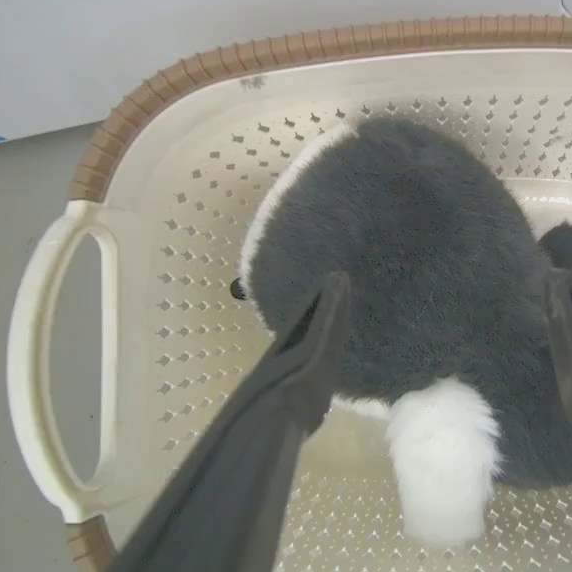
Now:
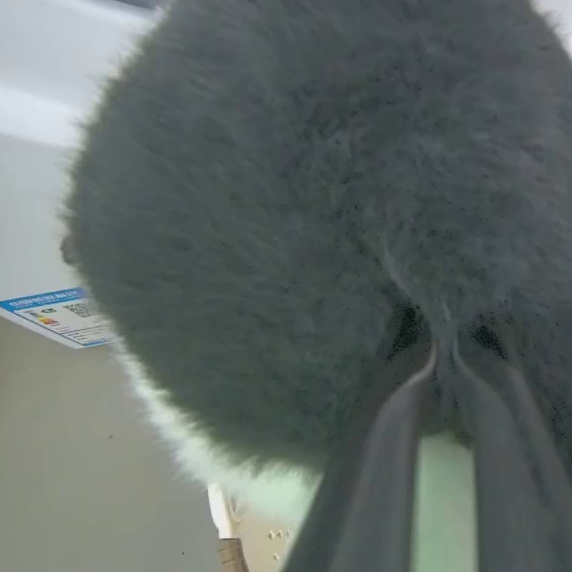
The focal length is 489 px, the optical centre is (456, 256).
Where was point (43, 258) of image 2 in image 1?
out of view
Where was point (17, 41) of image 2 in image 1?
out of view
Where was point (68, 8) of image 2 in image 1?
out of view
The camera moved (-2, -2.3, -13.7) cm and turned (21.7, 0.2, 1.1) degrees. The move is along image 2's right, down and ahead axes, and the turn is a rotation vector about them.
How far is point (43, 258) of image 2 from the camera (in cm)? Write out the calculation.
Same point in image 1: out of view, so can't triangulate
Depth by eye ≈ 31.9 cm
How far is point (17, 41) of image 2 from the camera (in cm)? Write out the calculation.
Same point in image 1: out of view, so can't triangulate
Depth by eye ≈ 21.3 cm
